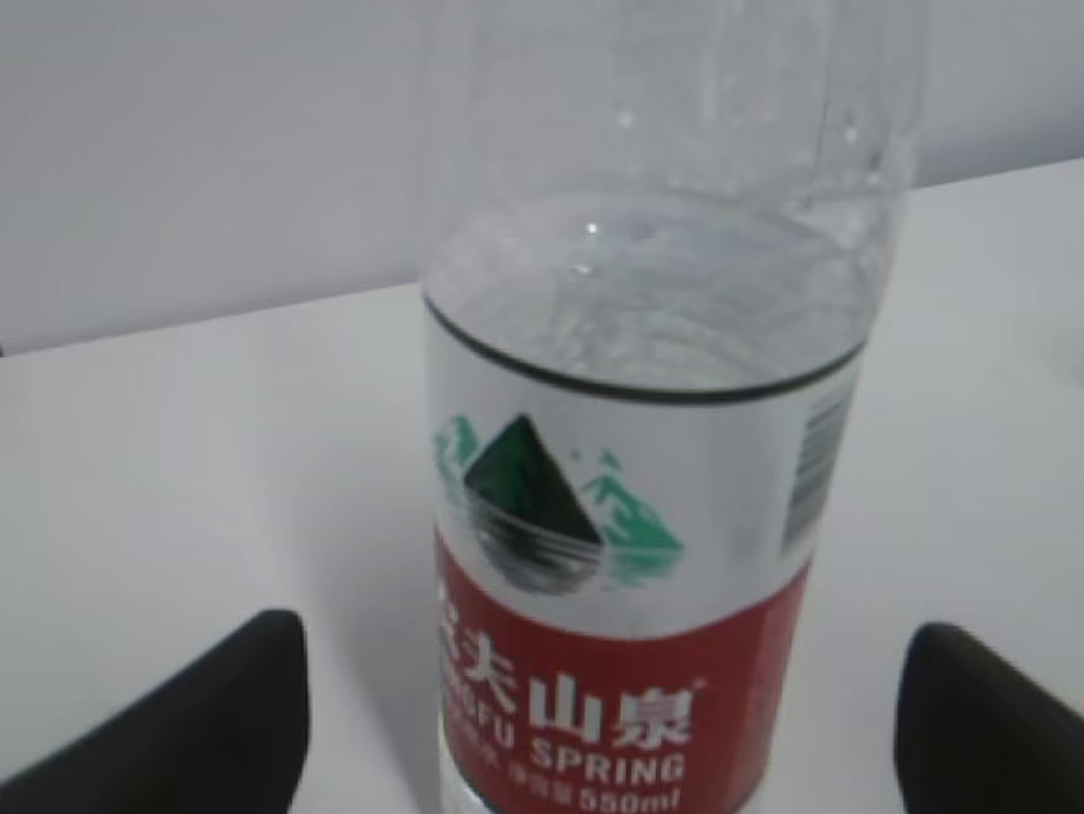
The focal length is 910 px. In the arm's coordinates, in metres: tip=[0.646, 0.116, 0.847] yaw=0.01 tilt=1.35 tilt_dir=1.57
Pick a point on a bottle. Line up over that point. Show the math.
Bottle: at (636, 688)
Spot straight below the gripper: (613, 658)
Offset right in the image: about 0.004 m
Offset up in the image: about 0.003 m
Image right, in the arm's axes = (cos(yaw), sin(yaw)) = (cos(0.01), sin(0.01)) = (1.000, 0.010)
Image up, in the arm's axes = (-sin(yaw), cos(yaw)) = (-0.010, 1.000)
Move = offset right * image right + offset up * image up = 0.004 * (1.000, 0.010) + 0.003 * (-0.010, 1.000) = (0.004, 0.003) m
Target = tip + move = (0.646, 0.116) + (0.004, 0.003) = (0.650, 0.119) m
Length of the move = sqrt(0.004^2 + 0.003^2) = 0.005 m
Lined up before the move (within 0.02 m)? 0.005 < 0.02, so yes
